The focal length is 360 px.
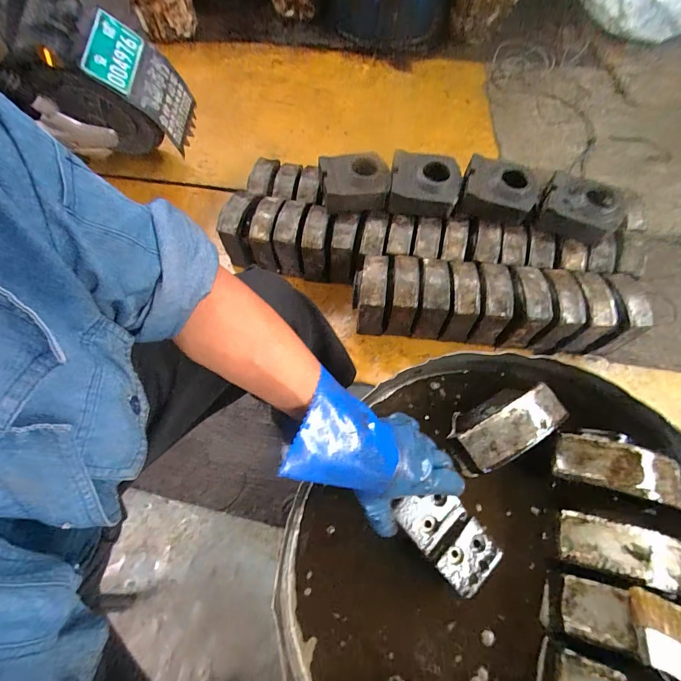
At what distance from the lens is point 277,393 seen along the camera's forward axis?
361mm

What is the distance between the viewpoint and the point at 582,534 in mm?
445

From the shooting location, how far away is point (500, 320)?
87.4 centimetres

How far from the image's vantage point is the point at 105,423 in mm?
276

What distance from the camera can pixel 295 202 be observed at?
1.021 meters

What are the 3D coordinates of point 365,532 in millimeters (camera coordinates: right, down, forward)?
(36, 272, 506)

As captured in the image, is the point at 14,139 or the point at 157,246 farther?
the point at 157,246

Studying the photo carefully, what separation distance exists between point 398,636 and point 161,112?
1455 millimetres

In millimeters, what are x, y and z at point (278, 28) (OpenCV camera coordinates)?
(-369, -1847, 2108)

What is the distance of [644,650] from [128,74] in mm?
1645

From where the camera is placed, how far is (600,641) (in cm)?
39.3

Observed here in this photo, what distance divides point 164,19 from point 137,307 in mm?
2360

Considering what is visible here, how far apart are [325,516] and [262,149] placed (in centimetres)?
162.8

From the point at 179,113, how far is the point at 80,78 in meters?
0.283

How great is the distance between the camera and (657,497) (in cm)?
44.7

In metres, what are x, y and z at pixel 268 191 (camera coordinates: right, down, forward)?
(-0.223, -0.463, 1.108)

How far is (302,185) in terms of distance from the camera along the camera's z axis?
3.547 ft

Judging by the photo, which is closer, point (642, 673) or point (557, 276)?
point (642, 673)

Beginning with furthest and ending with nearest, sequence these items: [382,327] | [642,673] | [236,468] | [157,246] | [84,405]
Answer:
[382,327], [236,468], [642,673], [157,246], [84,405]

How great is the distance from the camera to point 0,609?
0.639 ft

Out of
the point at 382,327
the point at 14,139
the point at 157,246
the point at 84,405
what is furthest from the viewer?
the point at 382,327

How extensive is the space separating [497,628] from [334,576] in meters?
0.213

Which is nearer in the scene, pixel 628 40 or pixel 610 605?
pixel 610 605
